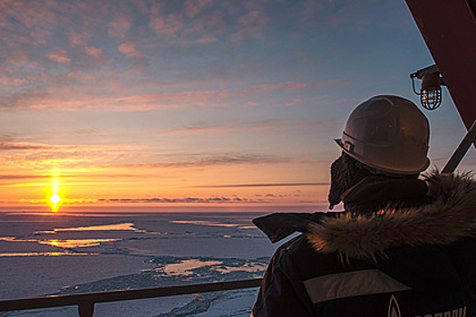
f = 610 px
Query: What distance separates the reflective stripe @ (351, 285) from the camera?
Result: 1.522 m, roughly.
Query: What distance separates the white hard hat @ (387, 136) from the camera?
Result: 1.811 m, roughly.
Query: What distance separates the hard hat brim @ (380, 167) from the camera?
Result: 1.746 m, roughly.
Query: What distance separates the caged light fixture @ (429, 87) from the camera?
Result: 4.063 m, roughly.
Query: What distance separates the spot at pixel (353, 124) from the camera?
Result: 1.902 m, roughly.
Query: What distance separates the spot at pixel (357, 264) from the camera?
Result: 1.530 m, roughly.
